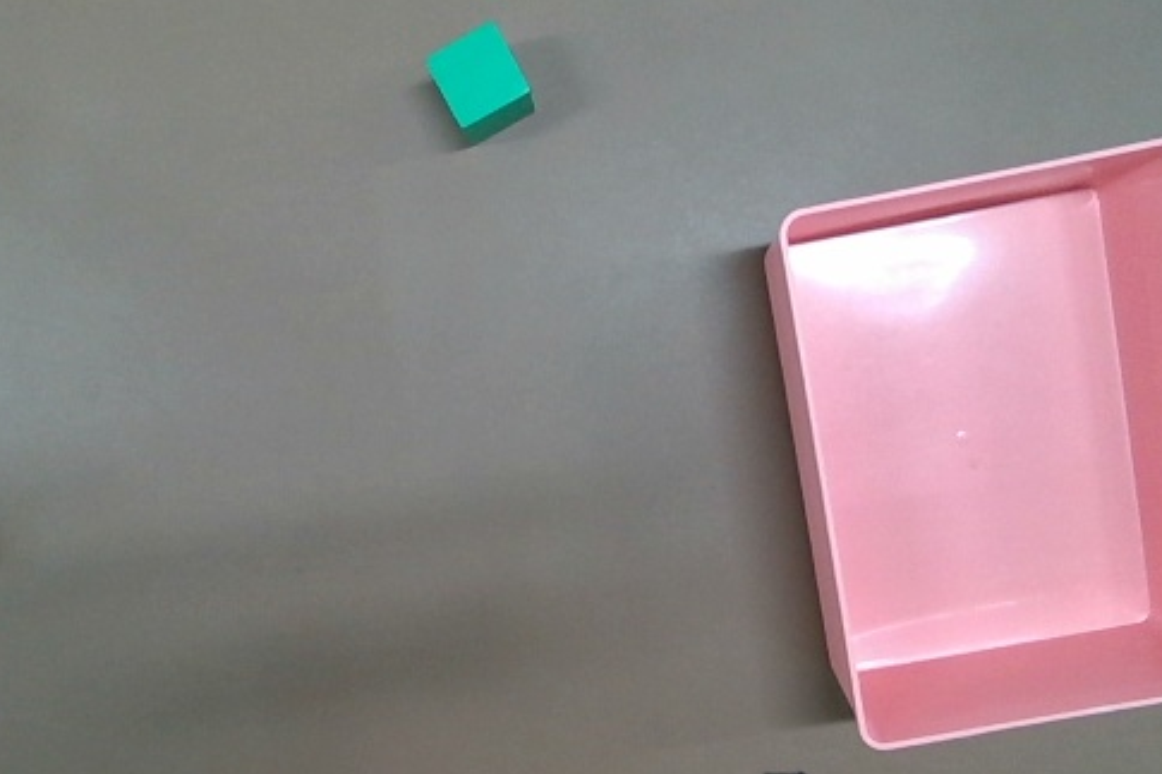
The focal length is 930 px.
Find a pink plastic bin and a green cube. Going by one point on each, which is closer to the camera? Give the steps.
Pink plastic bin: pixel (1012, 358), depth: about 61.7 cm
Green cube: pixel (480, 77), depth: about 56.0 cm
Comparison: 56.0 < 61.7
Answer: green cube
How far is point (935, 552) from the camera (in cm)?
63.4
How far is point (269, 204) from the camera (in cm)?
62.6
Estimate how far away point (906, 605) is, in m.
0.639
